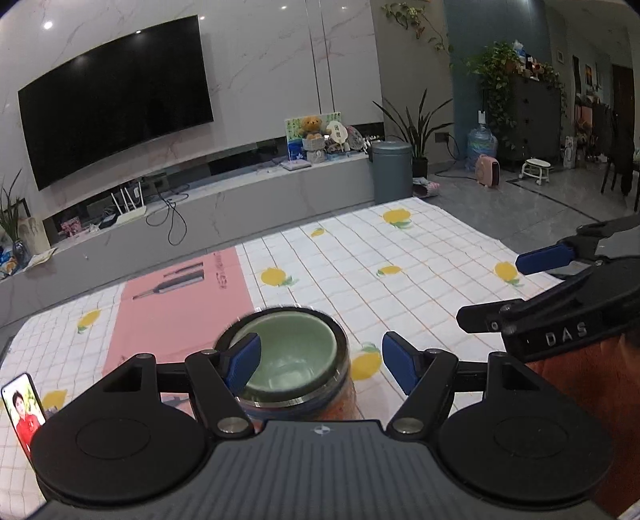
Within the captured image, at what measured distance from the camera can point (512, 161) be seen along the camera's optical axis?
2.18 m

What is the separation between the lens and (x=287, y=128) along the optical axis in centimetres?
169.4

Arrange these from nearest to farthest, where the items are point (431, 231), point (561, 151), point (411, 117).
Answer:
point (431, 231) → point (411, 117) → point (561, 151)

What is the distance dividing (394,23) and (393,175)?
1225mm

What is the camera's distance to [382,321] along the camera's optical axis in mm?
412

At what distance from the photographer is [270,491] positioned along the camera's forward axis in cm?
4.2

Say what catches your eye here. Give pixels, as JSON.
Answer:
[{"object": "phone", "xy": [24, 412]}, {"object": "pale green bowl", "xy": [289, 353]}]

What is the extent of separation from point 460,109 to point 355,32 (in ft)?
3.57

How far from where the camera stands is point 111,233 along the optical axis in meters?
1.33

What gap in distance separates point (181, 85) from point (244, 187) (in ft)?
2.28

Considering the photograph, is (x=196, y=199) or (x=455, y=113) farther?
(x=455, y=113)

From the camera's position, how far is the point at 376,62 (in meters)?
1.67

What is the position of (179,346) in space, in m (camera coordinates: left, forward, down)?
(0.217, 0.411, 0.120)

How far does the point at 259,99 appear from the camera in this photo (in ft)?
5.07

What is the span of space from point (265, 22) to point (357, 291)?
1754mm

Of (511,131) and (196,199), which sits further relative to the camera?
(511,131)

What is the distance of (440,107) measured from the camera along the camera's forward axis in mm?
1924

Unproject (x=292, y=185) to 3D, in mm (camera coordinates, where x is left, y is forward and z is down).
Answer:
(159, 1624, -457)
